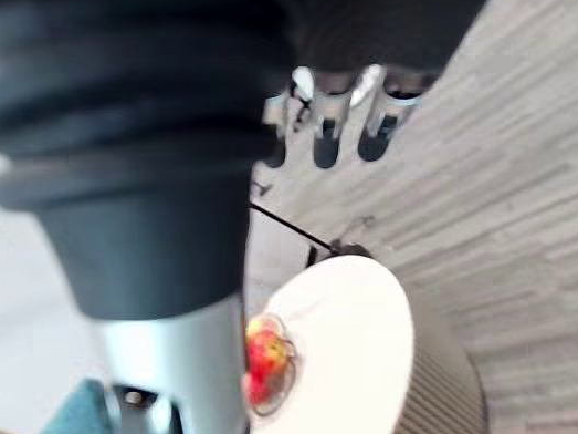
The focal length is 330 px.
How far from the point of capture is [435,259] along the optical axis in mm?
968

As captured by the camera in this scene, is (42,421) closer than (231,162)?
No

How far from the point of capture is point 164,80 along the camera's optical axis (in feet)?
0.206

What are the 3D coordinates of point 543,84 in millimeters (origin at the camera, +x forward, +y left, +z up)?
(1095, -783, 405)

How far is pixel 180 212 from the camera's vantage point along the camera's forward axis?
0.243ft

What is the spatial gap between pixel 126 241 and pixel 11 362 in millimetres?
901

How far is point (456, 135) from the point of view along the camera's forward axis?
4.201ft

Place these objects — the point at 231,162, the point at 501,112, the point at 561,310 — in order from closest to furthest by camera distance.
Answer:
the point at 231,162 < the point at 561,310 < the point at 501,112

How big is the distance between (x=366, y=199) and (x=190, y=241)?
4.811 ft

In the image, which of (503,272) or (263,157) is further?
(503,272)

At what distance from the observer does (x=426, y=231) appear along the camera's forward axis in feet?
3.541

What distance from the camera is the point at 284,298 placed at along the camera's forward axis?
3.042ft

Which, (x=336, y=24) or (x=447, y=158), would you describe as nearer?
(x=336, y=24)

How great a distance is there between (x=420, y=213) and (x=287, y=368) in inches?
28.63

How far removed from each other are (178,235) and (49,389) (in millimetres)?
898

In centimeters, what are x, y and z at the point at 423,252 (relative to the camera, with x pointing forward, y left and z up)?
(102.6, -40.8, -11.1)

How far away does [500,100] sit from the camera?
1216 mm

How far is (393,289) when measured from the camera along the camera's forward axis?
0.629 m

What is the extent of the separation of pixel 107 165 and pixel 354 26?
0.067 meters

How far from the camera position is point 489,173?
1.037 m

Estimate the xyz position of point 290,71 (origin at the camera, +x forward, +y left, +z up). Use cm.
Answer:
(8.0, 0.0, 3.3)

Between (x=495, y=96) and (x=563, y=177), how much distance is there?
53.1 centimetres

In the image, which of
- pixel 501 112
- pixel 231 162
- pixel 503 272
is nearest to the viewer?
pixel 231 162
